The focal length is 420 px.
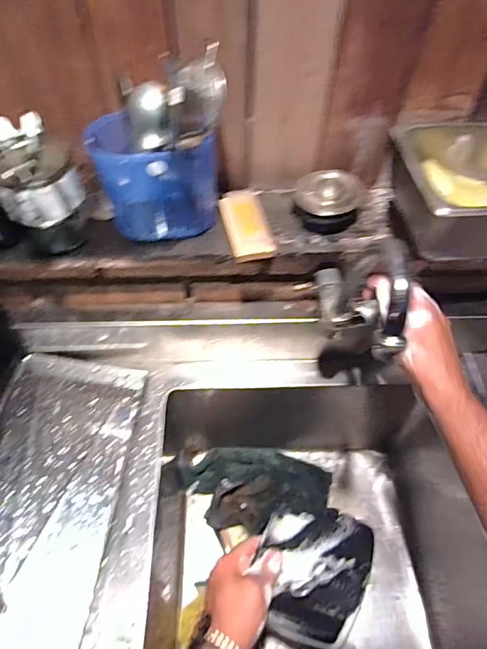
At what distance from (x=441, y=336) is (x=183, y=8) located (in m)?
0.416

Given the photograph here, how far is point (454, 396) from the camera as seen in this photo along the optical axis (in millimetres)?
380

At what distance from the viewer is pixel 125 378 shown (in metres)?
0.665

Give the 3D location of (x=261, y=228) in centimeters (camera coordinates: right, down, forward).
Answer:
(2.2, -12.0, 53.0)

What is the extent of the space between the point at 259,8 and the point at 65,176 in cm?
26.4

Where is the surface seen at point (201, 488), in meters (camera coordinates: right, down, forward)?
(-0.084, 0.331, 0.838)

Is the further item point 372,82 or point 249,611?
point 372,82

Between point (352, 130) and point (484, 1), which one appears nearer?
point (484, 1)

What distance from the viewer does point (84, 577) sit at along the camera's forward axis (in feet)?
1.666

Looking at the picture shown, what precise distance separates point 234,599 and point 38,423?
36.1 cm

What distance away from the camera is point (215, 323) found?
66.2 cm

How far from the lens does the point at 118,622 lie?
0.493 metres

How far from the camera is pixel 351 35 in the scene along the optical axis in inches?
17.82

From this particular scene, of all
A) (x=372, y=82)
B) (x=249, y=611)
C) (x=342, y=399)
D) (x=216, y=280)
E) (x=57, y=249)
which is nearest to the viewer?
(x=249, y=611)

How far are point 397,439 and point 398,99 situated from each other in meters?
0.625

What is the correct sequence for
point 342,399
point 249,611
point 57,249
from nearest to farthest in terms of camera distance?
point 249,611 → point 57,249 → point 342,399

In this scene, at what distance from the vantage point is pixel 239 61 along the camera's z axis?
46.9 centimetres

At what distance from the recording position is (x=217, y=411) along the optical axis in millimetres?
890

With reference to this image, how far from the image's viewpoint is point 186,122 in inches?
17.48

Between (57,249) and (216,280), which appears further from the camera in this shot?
(216,280)

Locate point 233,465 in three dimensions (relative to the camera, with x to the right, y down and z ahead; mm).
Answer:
(-20, 291, 861)

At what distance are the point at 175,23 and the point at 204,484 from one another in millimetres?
751

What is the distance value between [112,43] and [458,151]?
432 mm
